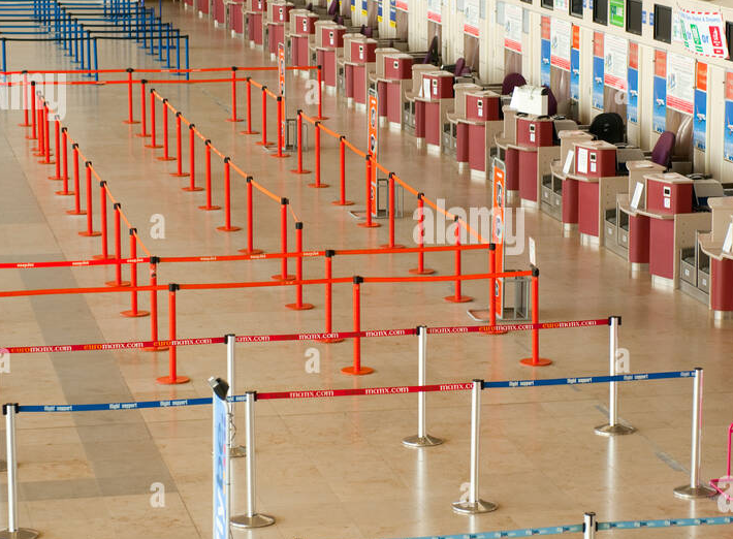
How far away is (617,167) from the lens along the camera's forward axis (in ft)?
66.8

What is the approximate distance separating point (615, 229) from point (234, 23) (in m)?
22.2

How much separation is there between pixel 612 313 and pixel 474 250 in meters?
3.10

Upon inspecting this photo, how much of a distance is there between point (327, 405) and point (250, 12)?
82.0 feet

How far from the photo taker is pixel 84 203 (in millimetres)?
22082

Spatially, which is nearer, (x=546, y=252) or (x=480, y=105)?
(x=546, y=252)

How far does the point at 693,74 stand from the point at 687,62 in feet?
0.66

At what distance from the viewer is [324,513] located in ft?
38.3

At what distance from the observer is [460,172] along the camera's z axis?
2391 centimetres

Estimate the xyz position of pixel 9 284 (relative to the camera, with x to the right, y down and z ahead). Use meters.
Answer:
(-3.81, 0.16, 18.17)

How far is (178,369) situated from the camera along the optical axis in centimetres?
1510

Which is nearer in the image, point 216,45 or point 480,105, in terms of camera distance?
point 480,105

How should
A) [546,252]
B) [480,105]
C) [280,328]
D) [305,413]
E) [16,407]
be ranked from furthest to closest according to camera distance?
[480,105] → [546,252] → [280,328] → [305,413] → [16,407]

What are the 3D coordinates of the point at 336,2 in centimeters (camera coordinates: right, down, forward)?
(-62, -552, 3469)

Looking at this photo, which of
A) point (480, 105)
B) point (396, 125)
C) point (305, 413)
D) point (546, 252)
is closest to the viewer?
point (305, 413)

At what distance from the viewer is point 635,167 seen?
61.2ft

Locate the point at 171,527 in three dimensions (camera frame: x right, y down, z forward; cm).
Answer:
(-132, 175, 1149)

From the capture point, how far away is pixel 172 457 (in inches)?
506

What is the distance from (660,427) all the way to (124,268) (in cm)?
733

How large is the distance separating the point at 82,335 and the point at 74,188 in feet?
23.4

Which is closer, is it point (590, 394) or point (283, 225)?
point (590, 394)

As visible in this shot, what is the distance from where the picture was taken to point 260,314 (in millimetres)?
16907

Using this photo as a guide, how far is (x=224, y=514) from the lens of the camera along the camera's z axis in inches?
346
